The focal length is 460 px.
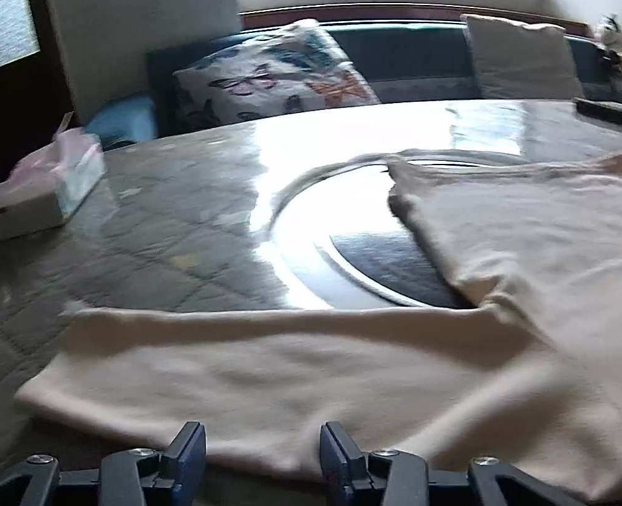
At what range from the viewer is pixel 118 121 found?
1.25m

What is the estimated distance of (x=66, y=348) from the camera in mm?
205

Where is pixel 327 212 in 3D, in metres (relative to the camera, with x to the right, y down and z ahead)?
(0.013, -0.030, 0.342)

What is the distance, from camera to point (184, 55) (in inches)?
64.79

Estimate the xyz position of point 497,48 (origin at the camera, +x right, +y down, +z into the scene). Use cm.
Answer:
(83.5, -92.8, 179.8)

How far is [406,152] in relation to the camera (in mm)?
441

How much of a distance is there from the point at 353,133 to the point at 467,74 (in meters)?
1.70

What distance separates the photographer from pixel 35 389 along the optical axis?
0.582 feet

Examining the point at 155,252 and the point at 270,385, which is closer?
the point at 270,385

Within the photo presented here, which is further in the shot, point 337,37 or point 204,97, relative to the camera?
point 337,37

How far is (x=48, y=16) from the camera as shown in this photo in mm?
1535

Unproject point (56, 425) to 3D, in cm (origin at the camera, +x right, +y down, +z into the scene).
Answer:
(-11.5, 7.6, 17.5)

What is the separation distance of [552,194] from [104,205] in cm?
38.8

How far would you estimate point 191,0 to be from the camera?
5.506ft

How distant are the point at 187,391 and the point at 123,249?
0.540 ft

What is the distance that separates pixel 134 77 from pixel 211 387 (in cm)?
189.0

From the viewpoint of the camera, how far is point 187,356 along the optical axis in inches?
8.00

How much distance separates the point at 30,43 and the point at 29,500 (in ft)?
7.84

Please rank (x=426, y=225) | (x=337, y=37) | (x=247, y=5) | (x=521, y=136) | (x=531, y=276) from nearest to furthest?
1. (x=531, y=276)
2. (x=426, y=225)
3. (x=521, y=136)
4. (x=337, y=37)
5. (x=247, y=5)

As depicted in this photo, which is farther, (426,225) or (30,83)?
(30,83)

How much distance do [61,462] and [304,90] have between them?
4.891 feet

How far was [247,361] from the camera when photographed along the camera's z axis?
0.20 metres

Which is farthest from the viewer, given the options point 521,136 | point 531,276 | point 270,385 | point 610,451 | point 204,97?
point 204,97
